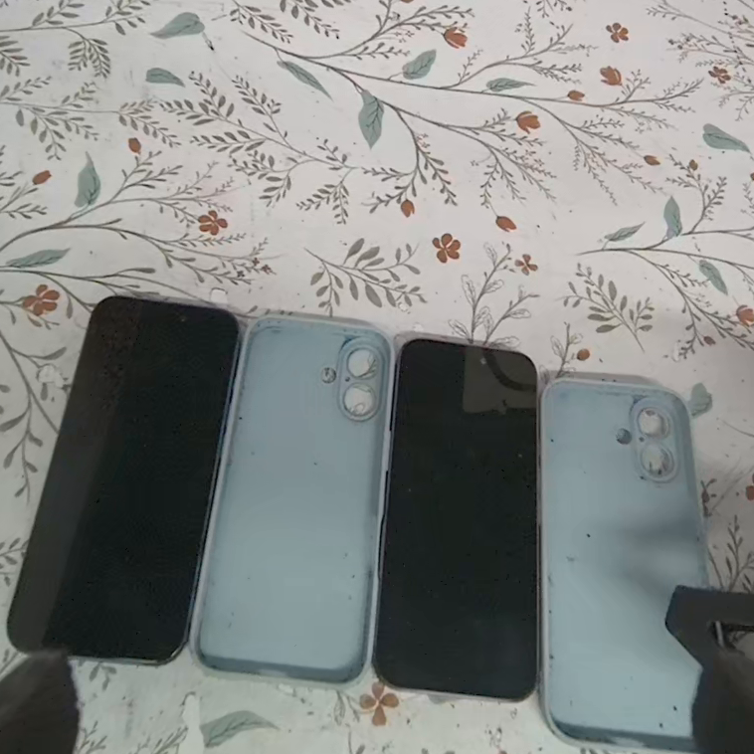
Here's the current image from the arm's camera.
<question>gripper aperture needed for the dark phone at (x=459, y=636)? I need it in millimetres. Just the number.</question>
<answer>70</answer>
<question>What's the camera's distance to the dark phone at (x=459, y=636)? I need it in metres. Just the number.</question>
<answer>0.283</answer>
